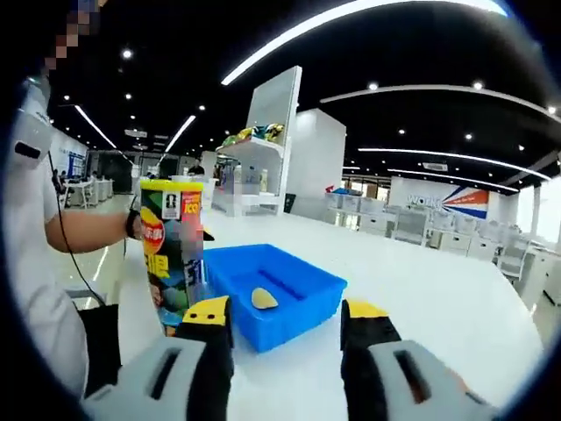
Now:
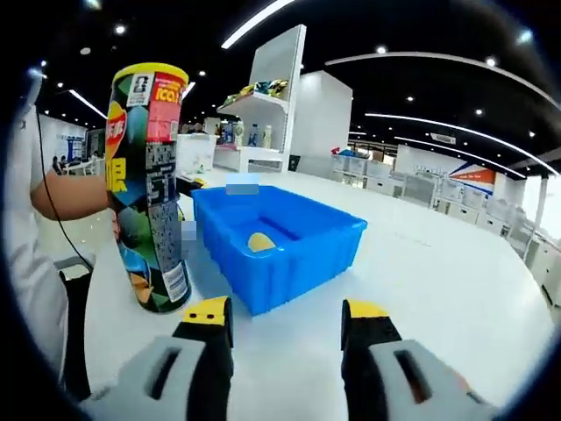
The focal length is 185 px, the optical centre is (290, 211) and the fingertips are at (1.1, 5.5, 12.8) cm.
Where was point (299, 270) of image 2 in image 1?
[294, 323]
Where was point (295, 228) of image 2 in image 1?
[291, 283]
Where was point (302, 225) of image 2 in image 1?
[295, 280]
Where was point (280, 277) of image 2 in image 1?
[279, 328]
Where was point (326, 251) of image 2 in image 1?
[311, 308]
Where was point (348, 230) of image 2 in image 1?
[333, 288]
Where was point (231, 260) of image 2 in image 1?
[242, 316]
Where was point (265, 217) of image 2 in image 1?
[264, 270]
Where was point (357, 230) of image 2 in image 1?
[339, 288]
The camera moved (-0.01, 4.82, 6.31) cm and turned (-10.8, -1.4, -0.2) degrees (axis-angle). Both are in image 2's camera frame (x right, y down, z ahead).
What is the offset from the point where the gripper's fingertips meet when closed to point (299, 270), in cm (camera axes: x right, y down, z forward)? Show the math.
Match in image 1: (294, 323)
Lens distortion: too large to triangulate
Depth by eye ≈ 16.0 cm
Right of the camera ≈ 0.8 cm
Down from the camera ≈ 5.4 cm
From the fingertips = (right, down, depth) − fingertips = (0.8, 5.4, 16.0) − (1.1, 5.5, 12.8) = (-0.3, -0.1, 3.2) cm
Would the fingertips close on that exact spot? no
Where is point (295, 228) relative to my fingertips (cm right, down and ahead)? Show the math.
Match in image 1: (291, 283)
Lens distortion: too large to triangulate
Depth by eye ≈ 32.5 cm
Right of the camera ≈ 1.0 cm
Down from the camera ≈ 3.1 cm
From the fingertips = (right, down, depth) − fingertips = (1.0, 3.1, 32.5) − (1.1, 5.5, 12.8) = (-0.1, -2.4, 19.7) cm
Would the fingertips close on that exact spot? no
